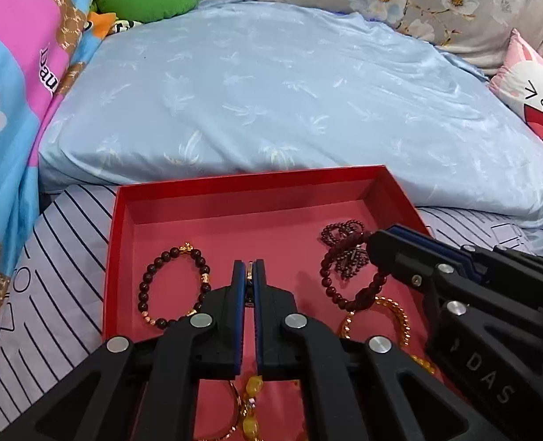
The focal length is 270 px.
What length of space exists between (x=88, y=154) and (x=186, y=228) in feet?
0.43

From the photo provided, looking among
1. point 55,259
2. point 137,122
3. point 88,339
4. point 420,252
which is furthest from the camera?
point 137,122

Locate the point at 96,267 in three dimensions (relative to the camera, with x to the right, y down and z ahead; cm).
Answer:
(-14.4, 4.2, 19.1)

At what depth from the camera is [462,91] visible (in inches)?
21.66

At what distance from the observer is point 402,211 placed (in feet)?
0.74

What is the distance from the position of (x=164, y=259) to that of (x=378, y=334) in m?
0.18

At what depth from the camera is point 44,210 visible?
0.24m

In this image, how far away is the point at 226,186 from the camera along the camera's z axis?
213 mm

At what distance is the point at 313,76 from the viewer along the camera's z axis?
0.38m

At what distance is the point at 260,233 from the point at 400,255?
5.32 inches

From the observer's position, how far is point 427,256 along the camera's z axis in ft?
0.35

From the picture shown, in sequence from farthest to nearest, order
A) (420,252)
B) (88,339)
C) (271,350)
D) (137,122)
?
(137,122) > (88,339) > (420,252) > (271,350)

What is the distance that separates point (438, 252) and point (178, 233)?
0.19 meters

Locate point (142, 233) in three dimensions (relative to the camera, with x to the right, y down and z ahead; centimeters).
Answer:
(-10.9, 1.3, 21.3)

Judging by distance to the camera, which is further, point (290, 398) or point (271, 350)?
point (290, 398)

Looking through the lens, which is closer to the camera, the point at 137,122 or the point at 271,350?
the point at 271,350

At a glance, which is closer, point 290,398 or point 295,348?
point 295,348

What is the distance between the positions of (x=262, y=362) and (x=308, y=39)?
0.63 m

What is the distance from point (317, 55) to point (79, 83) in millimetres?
425

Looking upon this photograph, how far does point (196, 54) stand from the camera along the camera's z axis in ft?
1.25

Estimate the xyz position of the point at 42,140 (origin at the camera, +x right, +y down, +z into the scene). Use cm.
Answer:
(-25.4, -8.4, 21.2)

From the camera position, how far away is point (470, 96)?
546mm

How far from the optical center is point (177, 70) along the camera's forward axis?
330mm
